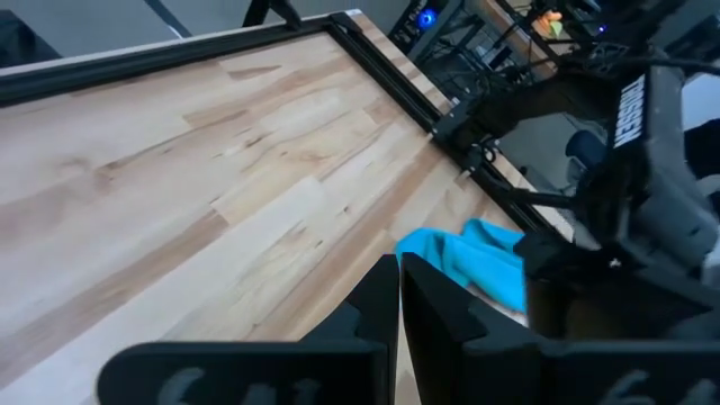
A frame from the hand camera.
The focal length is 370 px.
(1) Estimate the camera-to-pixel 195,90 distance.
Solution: Around 49.0 cm.
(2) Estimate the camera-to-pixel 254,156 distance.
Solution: Around 48.6 cm.
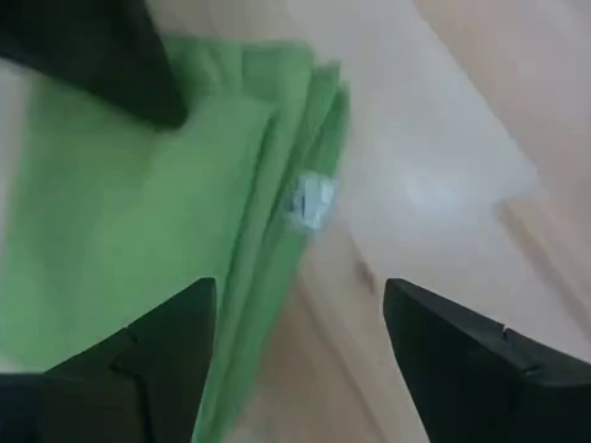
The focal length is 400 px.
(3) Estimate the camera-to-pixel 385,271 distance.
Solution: Around 15.7 cm.
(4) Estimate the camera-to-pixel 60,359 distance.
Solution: Around 16.7 cm.
